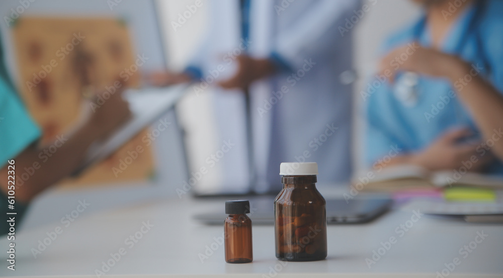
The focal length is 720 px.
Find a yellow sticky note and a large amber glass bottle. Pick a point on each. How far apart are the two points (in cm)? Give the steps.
Yellow sticky note: pixel (469, 194), depth ≈ 96.4 cm
Large amber glass bottle: pixel (300, 214), depth ≈ 65.7 cm
Difference in the image plane ≈ 24.9 cm
Depth difference = 96.4 - 65.7 = 30.7 cm
Distance = √(difference in the image plane² + depth difference²) = √(24.9² + 30.7²) = 39.5 cm
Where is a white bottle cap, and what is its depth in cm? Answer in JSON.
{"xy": [298, 169], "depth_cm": 65.8}
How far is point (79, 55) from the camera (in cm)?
126.9
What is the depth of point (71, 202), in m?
1.238
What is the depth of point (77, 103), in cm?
125.0
